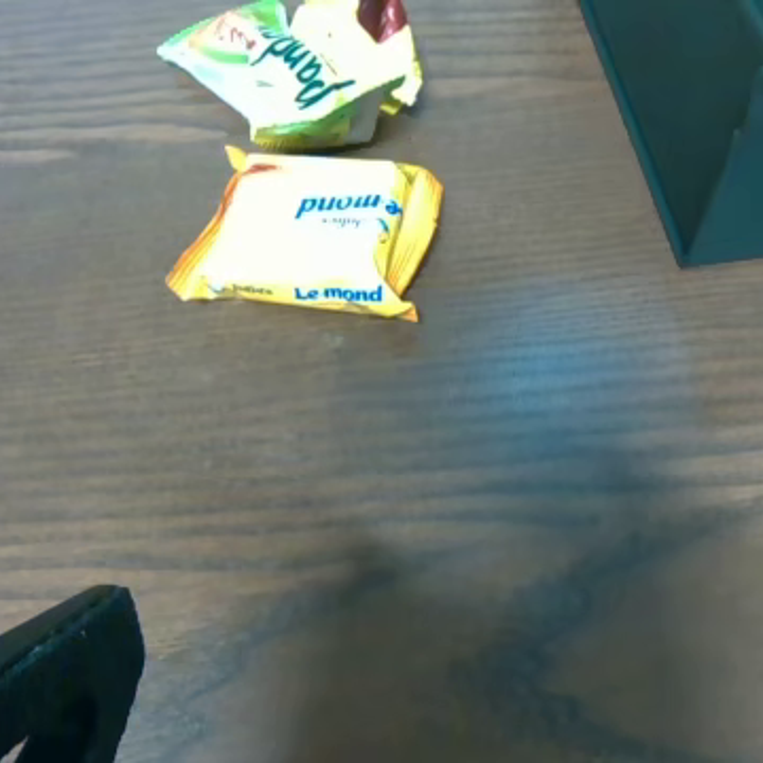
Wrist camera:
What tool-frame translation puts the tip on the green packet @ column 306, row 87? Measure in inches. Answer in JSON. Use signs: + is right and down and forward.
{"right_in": -1.9, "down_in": -2.3, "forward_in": 7.3}
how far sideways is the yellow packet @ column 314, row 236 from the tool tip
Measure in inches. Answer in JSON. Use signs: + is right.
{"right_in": -1.7}
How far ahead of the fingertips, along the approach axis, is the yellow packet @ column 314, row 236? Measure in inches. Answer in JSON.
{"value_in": 5.7}
